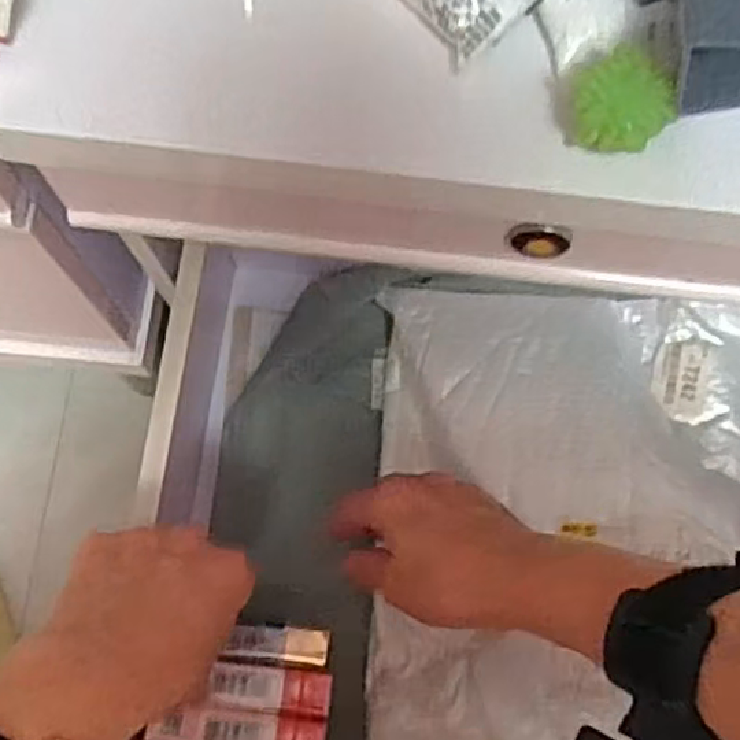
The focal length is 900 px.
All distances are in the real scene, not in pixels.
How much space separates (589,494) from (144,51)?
0.30 m

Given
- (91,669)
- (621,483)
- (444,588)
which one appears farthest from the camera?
(621,483)

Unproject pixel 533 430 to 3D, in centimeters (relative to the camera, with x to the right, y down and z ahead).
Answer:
(8.8, 3.4, 47.9)

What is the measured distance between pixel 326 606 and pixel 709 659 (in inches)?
10.72

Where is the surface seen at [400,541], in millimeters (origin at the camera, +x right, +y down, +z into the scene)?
(14, 75, 386)

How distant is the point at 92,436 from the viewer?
682mm

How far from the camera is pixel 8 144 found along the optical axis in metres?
0.34

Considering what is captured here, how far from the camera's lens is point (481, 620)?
356 mm

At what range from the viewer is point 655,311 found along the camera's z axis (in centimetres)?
50.4

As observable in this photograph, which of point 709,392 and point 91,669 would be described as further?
point 709,392

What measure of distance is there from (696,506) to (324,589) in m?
0.21

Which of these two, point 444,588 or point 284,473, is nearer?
point 444,588

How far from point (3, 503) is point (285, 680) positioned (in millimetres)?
330

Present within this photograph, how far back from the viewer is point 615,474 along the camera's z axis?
18.45 inches

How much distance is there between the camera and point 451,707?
462 mm

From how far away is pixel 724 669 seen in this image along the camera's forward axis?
10.04 inches

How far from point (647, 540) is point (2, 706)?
32.0 centimetres

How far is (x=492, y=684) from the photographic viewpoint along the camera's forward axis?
1.521 ft

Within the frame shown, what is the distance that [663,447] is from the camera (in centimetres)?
47.3

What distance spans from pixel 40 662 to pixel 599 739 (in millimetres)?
186

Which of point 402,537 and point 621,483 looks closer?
point 402,537

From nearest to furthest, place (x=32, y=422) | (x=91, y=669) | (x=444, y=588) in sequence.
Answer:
(x=91, y=669) → (x=444, y=588) → (x=32, y=422)

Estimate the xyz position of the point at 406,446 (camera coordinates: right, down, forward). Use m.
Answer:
(0.021, 0.045, 0.513)
